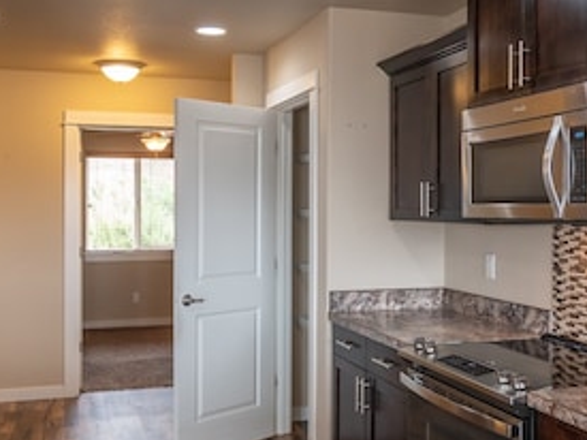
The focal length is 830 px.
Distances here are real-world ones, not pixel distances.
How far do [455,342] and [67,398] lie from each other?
4.01m

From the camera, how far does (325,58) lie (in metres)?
4.28

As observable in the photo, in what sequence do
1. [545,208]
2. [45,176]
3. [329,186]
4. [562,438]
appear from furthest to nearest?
[45,176], [329,186], [545,208], [562,438]

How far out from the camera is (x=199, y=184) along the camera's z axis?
4.79m

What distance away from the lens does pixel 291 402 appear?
542 cm

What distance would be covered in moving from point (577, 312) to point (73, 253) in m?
4.16

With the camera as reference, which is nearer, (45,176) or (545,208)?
(545,208)

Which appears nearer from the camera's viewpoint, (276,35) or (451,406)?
(451,406)

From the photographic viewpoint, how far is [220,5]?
4.21m

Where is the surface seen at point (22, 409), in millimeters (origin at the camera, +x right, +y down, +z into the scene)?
(-1930, 1356, 6024)

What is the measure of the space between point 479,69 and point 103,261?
770cm

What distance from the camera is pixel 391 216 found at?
13.7ft

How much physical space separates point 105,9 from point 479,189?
230 cm

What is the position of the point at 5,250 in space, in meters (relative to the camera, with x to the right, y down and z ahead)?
(-2.11, 0.23, 6.25)

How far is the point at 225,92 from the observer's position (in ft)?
22.4

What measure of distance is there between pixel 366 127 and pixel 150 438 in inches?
97.0

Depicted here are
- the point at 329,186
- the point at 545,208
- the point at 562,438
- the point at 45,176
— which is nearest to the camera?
the point at 562,438

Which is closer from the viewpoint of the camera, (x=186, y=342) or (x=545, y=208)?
(x=545, y=208)

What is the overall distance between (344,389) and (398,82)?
1.54m

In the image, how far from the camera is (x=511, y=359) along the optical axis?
2844mm

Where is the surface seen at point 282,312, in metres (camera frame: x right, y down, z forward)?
(-0.06, 0.60, 5.28)

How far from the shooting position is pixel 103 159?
10.2m

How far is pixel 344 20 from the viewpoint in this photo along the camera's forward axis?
13.9 ft
